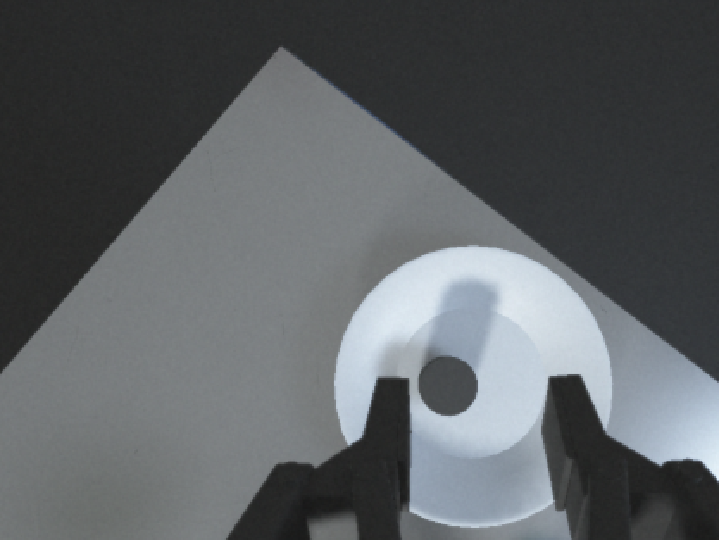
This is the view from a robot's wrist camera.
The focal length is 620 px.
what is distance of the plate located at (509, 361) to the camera 372 millimetres
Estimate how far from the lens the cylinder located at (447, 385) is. 345 millimetres
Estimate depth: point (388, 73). 1210 millimetres
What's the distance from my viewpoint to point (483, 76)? 1196 millimetres
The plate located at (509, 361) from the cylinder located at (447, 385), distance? 51 millimetres
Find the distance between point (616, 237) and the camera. 1138 millimetres
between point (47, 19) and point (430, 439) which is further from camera point (47, 19)
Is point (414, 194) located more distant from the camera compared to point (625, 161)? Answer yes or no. no
